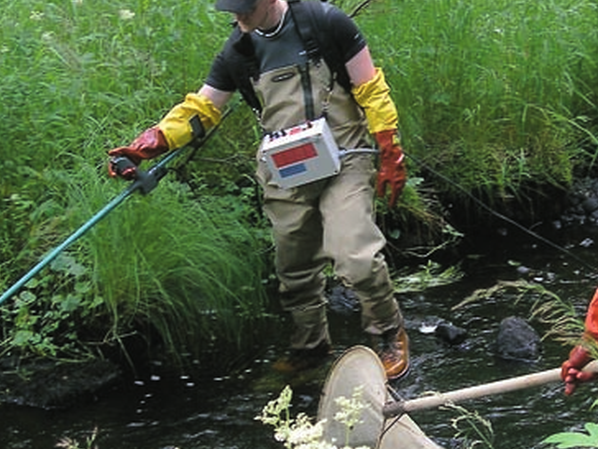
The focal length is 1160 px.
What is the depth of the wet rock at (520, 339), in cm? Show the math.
Endpoints: (494, 343), (540, 343)
Real size ≈ 26.1 cm
Size in the image = 540 − 494 = 46 px
Distance from the camera = focal length × real size / size in the image = 1160 × 26.1 / 46 = 658.2 cm
